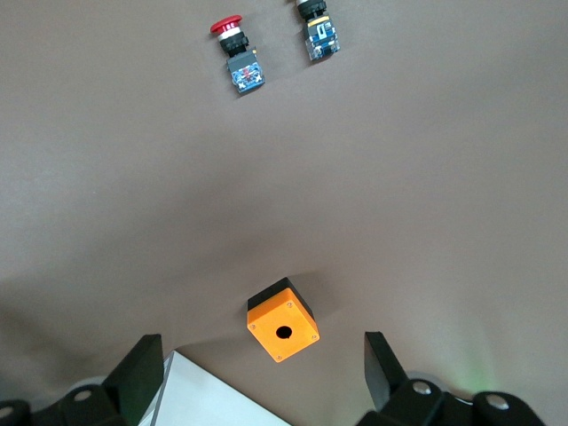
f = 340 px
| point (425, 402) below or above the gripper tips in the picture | below |
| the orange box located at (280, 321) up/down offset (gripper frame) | down 5 inches |
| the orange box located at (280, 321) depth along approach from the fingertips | 11 inches |
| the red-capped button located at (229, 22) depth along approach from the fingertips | 9 inches |
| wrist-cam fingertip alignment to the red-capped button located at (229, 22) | left 2 inches / up 9 inches |
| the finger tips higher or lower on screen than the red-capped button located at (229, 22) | lower |
